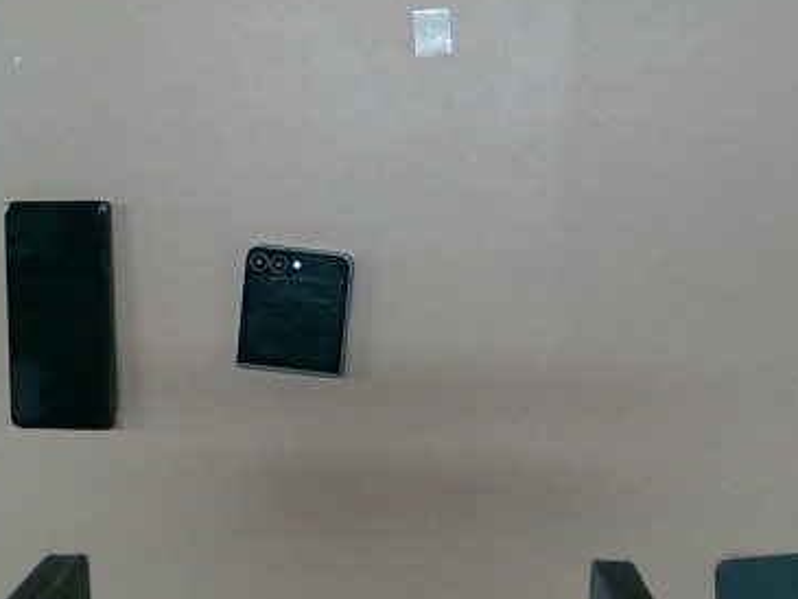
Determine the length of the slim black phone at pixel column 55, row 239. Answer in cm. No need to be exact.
16 centimetres

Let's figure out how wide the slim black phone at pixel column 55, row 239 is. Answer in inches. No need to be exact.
3 inches

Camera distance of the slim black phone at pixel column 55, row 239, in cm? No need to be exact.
57 centimetres

